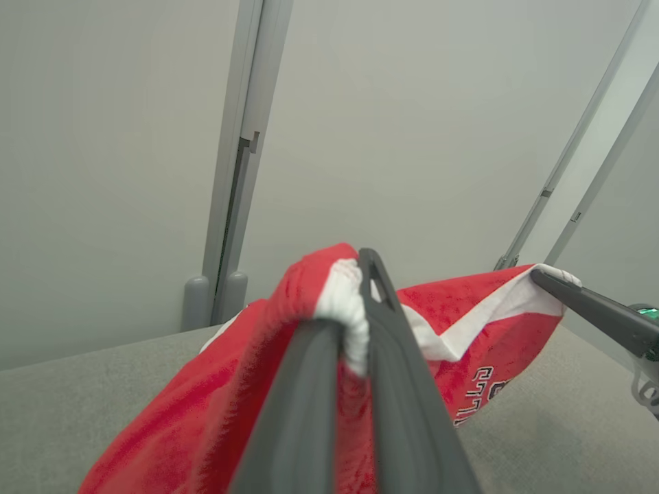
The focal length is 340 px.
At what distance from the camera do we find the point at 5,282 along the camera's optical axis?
440 mm

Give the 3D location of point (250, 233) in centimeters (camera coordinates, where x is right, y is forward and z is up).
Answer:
(-13.2, 58.5, 2.3)

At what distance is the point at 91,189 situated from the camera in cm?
43.5

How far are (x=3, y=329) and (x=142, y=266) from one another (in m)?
0.18

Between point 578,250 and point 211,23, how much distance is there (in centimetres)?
117.2

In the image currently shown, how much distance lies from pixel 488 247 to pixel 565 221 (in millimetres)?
304

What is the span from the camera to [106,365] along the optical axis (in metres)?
0.29

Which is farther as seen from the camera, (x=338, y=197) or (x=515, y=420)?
(x=338, y=197)

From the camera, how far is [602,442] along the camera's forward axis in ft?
1.11

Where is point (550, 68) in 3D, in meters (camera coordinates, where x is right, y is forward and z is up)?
(0.518, 0.719, 0.418)

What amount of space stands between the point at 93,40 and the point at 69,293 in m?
0.33

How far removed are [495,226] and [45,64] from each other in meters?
1.00

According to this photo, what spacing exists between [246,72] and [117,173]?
210 mm

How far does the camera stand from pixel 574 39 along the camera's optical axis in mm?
706

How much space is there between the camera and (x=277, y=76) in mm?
475

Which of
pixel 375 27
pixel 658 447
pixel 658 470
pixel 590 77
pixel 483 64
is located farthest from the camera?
pixel 590 77

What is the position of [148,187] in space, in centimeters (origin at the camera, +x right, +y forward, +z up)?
(-24.0, 46.7, 8.0)

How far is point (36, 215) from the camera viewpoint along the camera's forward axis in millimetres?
421

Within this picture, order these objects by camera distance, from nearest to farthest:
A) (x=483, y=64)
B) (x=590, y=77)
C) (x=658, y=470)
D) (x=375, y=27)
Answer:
(x=658, y=470) < (x=375, y=27) < (x=483, y=64) < (x=590, y=77)

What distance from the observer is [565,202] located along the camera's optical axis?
99.2 cm

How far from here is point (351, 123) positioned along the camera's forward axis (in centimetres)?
56.2

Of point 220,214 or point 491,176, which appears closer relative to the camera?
point 220,214

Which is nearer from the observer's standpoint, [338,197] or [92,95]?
[92,95]
